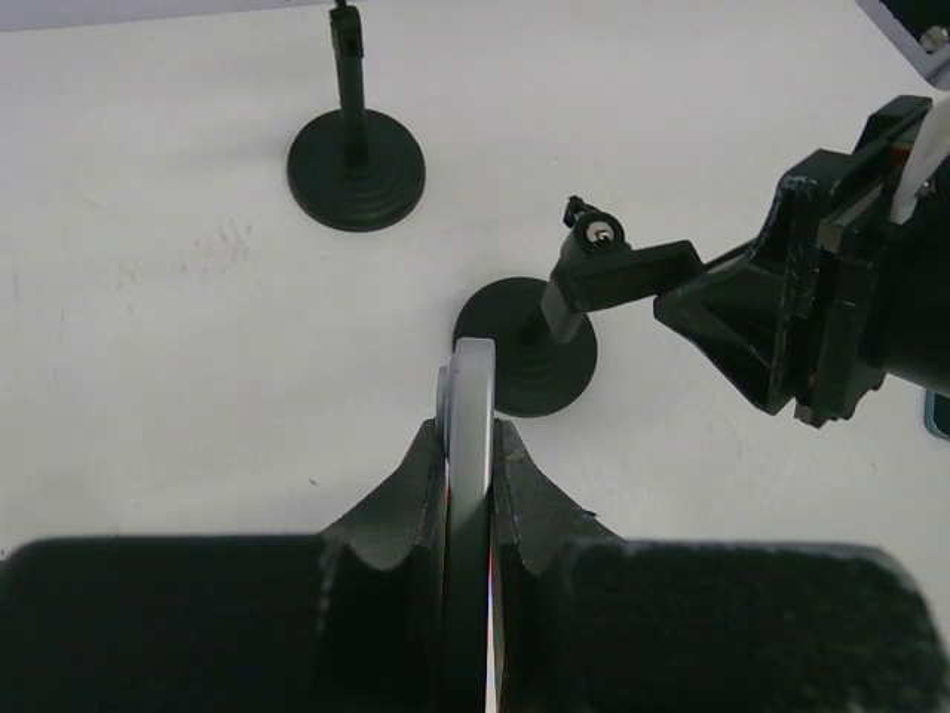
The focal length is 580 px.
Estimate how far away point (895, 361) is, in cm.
18.3
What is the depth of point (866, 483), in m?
0.459
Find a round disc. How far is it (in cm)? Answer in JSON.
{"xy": [364, 199], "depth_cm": 46.1}
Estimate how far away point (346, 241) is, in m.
0.463
